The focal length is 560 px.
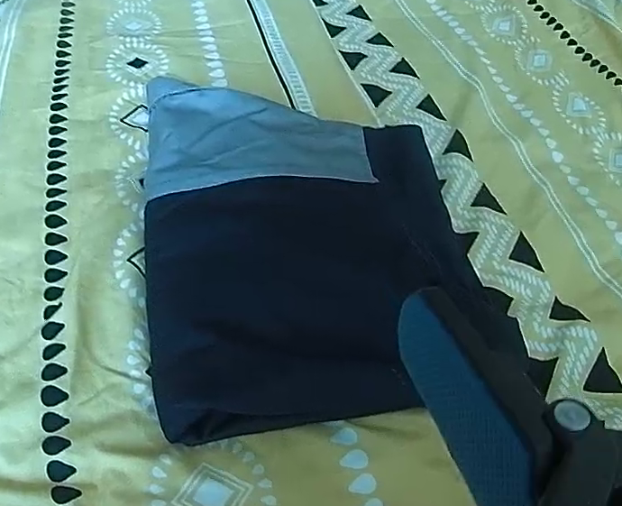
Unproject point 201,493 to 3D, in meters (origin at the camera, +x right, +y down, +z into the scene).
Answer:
(-0.055, 0.145, 0.303)

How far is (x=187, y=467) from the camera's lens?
31.1cm

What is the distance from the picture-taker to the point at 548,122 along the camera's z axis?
1.980 feet

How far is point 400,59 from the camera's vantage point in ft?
2.099

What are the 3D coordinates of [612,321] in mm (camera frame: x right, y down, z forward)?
(267, 70, 430)

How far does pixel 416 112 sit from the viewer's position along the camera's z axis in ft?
1.898

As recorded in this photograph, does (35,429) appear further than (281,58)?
No

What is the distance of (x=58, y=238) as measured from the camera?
397 millimetres

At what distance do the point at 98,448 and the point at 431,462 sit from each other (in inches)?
8.18

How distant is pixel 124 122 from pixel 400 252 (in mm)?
289

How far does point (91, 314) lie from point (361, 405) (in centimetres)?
19.3

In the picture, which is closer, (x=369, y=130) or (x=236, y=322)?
(x=236, y=322)

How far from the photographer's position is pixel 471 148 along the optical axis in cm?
55.3

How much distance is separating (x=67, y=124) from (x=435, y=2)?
55.4 centimetres

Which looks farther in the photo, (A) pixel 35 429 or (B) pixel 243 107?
(B) pixel 243 107

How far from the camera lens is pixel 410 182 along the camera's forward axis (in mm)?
478

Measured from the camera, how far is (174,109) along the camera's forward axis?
0.503 meters

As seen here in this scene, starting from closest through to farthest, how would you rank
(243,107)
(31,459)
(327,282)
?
(31,459), (327,282), (243,107)

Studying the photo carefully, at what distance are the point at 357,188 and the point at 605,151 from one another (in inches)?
13.44

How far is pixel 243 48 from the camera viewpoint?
2.015 feet

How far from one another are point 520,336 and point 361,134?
24.0 centimetres

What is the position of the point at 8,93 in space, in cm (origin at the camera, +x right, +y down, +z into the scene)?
(-31.0, -16.1, 49.1)

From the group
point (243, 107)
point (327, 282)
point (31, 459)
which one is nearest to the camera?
point (31, 459)
